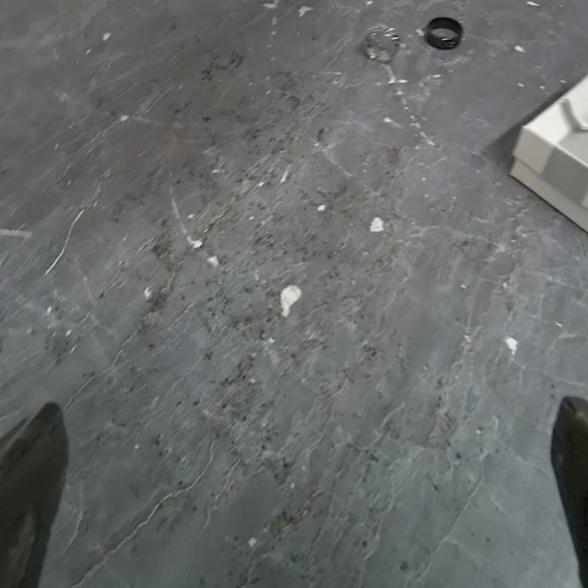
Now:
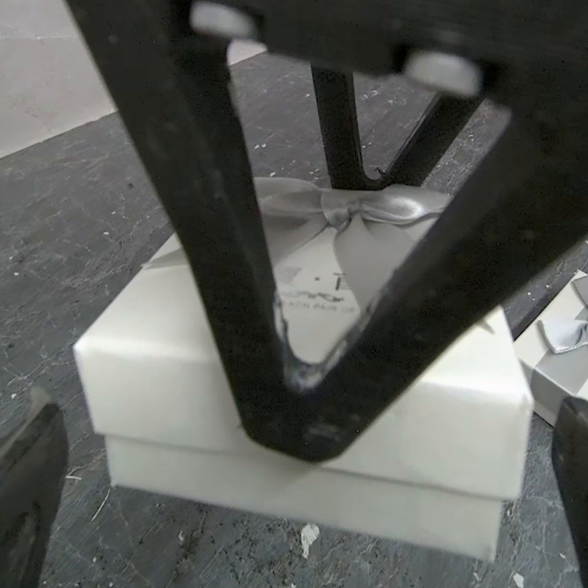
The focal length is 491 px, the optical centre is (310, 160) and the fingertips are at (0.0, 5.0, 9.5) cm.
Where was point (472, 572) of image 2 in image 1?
[464, 334]
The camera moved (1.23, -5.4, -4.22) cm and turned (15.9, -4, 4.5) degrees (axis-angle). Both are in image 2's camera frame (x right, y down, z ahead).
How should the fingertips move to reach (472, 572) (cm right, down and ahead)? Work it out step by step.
Same point in image 1: (464, 334)
Lens distortion: small
With the camera's turn undone = (464, 334) rotated by (-15.9, 4, -4.5) degrees = (552, 500)
Disparity in x = 552 - 472 = 80 px
Pixels from centre = 552 - 310 = 242 px
Depth = (focal length * move right - pixels from centre * move ahead) / disparity = (491 * 1.23 - 242 * (-4.22)) / 80 = (603.93 - (-1021.24)) / 80 = 1625.17 / 80 = 20.3 cm
Right of the camera: about 6.7 cm
Down from the camera: about 16.0 cm
From the fingertips = (right, down, depth) - fingertips = (6.7, 16.0, 20.3) - (0.0, 5.0, 9.5) = (6.7, 11.0, 10.8) cm
Is that point where the fingertips would close? no
